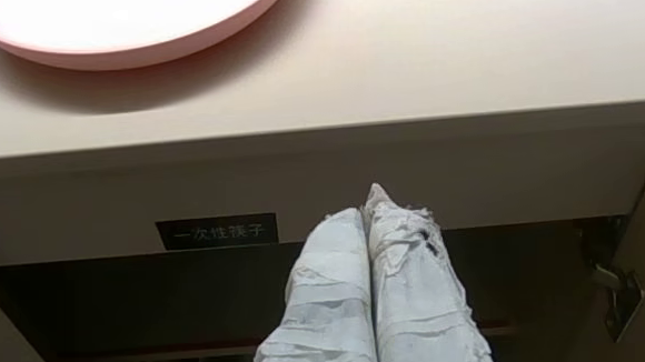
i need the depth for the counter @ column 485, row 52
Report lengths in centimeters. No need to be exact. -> 36
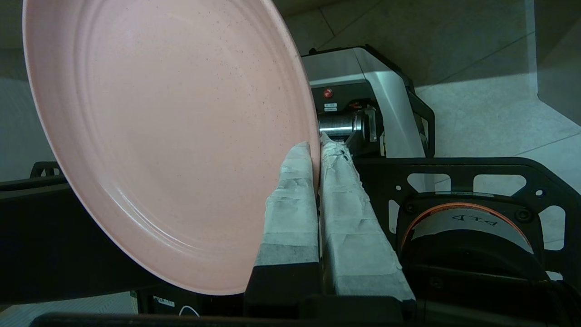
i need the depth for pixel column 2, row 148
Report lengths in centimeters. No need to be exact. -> 82
